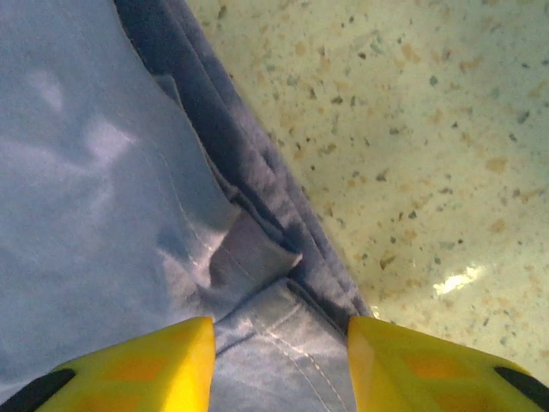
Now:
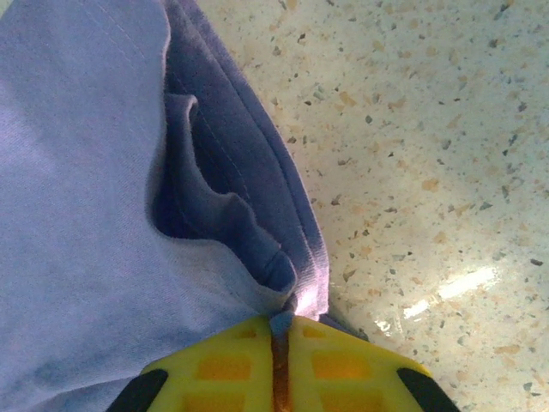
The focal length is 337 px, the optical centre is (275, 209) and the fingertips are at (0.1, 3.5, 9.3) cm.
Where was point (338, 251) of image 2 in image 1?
[378, 233]
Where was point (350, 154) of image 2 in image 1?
[406, 122]
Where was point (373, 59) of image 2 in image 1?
[449, 5]
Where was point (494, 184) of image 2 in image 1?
out of view
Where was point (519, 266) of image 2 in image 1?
out of view
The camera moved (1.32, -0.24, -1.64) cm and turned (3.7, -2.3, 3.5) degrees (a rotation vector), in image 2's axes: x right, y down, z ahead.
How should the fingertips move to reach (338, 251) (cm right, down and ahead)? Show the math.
Match in image 1: (378, 233)
Lens distortion: small
With the camera's turn undone = (378, 233) rotated by (-3.7, 2.3, -3.5) degrees = (396, 249)
Shift in x = 396 - 338 = 58 px
Pixels from centre = 396 - 275 = 121 px
Depth = (focal length * move right - pixels from centre * move ahead) / shift = (337 * 1.32 - 121 * (-1.64)) / 58 = (444.84 - (-198.44)) / 58 = 643.28 / 58 = 11.1 cm
Right of the camera = (x - centre x) * depth / focal length = (338 - 275) * 11.1 / 337 = 2.1 cm
Down from the camera = (y - centre y) * depth / focal length = (251 - 209) * 11.1 / 337 = 1.4 cm
From the fingertips = (right, down, depth) - fingertips = (2.1, 1.4, 11.1) - (0.1, 3.5, 9.3) = (2.0, -2.1, 1.8) cm
Would closing now pinch that exact spot? no
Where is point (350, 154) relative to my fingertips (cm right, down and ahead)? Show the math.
Match in image 1: (406, 122)
Lens distortion: small
With the camera's turn undone = (406, 122) rotated by (-3.7, 2.3, -3.5) degrees = (415, 135)
Shift in x = 415 - 350 = 65 px
Pixels from centre = 415 - 275 = 140 px
Depth = (focal length * move right - pixels from centre * move ahead) / shift = (337 * 1.32 - 140 * (-1.64)) / 65 = (444.84 - (-229.6)) / 65 = 674.44 / 65 = 10.4 cm
Right of the camera = (x - centre x) * depth / focal length = (350 - 275) * 10.4 / 337 = 2.3 cm
Down from the camera = (y - centre y) * depth / focal length = (154 - 209) * 10.4 / 337 = -1.7 cm
From the fingertips = (right, down, depth) - fingertips = (2.3, -1.7, 10.4) - (0.1, 3.5, 9.3) = (2.2, -5.2, 1.1) cm
Would closing now pinch that exact spot? no
